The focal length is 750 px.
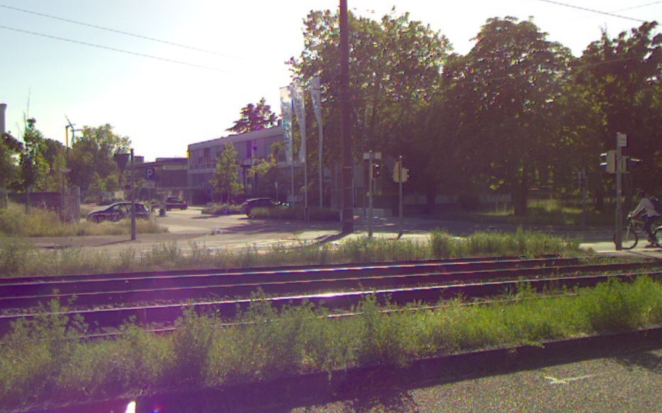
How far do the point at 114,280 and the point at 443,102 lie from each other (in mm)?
41286

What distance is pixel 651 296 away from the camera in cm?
896

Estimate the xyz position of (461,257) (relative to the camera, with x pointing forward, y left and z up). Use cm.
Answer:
(1680, -274, -106)

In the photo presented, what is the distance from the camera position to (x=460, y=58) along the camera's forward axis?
4996cm

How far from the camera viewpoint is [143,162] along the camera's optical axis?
3508cm

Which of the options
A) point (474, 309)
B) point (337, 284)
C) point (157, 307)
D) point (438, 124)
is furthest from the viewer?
point (438, 124)

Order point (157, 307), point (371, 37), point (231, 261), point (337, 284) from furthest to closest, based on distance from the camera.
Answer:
point (371, 37), point (231, 261), point (337, 284), point (157, 307)

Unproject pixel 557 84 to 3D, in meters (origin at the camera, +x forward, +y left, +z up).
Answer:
(49.85, -14.20, 7.50)

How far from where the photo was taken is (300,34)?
67947 mm

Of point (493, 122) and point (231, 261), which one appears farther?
point (493, 122)

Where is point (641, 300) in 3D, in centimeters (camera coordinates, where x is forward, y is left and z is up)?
(871, -332, -98)

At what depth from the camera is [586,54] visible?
47.9 meters

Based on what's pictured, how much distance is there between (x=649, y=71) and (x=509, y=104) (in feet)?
36.2

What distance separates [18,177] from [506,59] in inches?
1215

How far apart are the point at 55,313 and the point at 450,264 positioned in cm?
990

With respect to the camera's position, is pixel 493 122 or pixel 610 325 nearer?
pixel 610 325

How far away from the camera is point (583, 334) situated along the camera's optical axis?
299 inches

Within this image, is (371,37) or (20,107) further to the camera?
(371,37)

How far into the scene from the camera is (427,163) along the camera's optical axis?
2010 inches

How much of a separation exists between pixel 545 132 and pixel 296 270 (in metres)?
39.5

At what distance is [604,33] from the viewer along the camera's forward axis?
4855cm

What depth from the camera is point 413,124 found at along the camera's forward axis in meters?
52.2

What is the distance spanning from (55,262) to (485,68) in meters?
43.7
